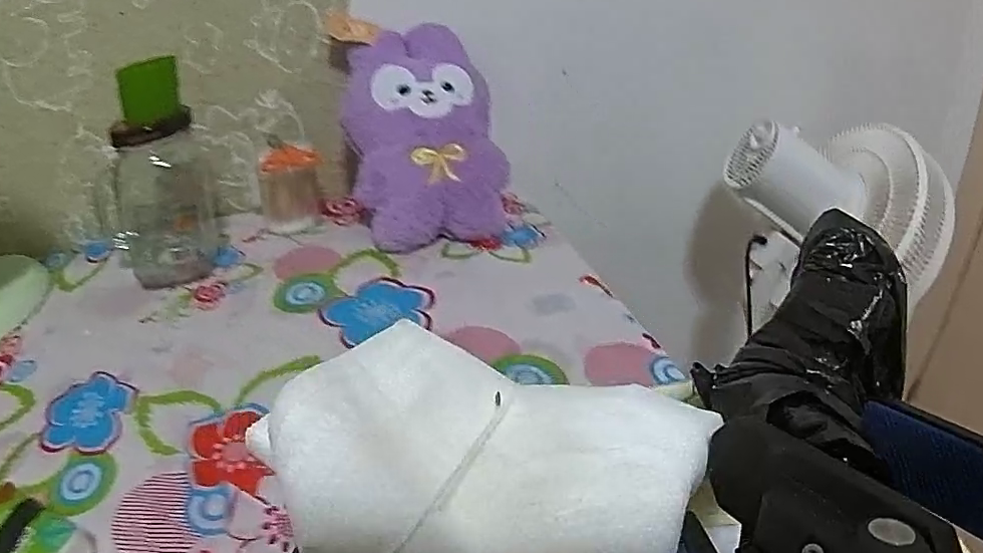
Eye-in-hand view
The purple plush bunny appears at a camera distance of 0.491 m.
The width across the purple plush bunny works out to 0.118 m.
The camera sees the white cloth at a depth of 0.104 m.
